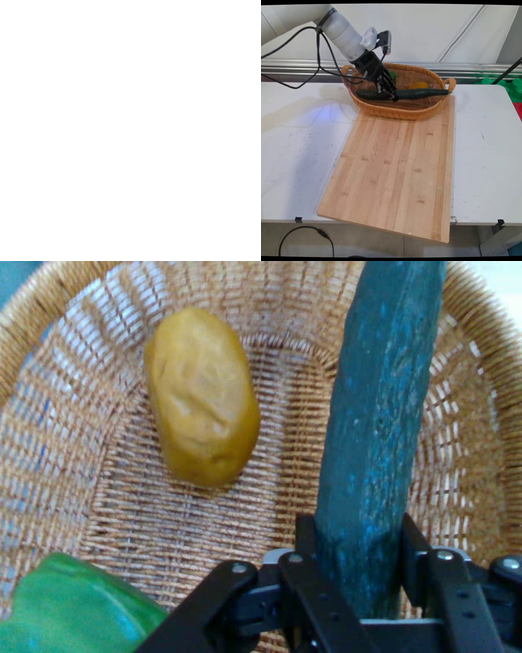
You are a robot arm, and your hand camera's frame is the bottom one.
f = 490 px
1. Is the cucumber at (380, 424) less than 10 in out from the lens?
Yes.
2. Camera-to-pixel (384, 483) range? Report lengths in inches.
6.2
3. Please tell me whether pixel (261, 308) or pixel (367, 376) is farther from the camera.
pixel (261, 308)
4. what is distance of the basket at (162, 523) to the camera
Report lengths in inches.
10.9
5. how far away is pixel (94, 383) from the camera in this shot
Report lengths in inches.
11.4
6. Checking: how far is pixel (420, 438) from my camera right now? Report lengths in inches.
10.6
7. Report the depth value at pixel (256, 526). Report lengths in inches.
10.6
